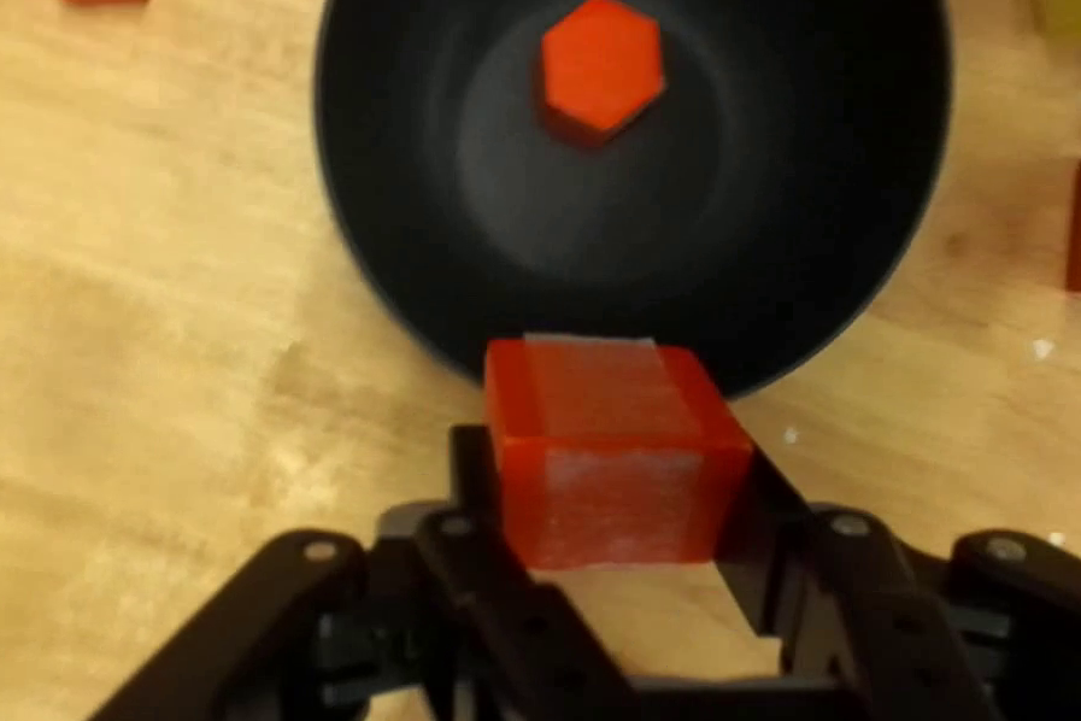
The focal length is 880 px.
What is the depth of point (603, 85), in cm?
28.1
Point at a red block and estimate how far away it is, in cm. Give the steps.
Location: (618, 455)
Edge pixels: (495, 455), (752, 443)
Apparent span = sqrt((752 - 495)^2 + (455 - 443)^2) = 257 px
Real span: about 4.4 cm
Depth = focal length * real span / apparent span = 880 * 4.4 / 257 = 15.1 cm
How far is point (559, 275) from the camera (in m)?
0.30
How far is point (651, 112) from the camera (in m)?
0.30
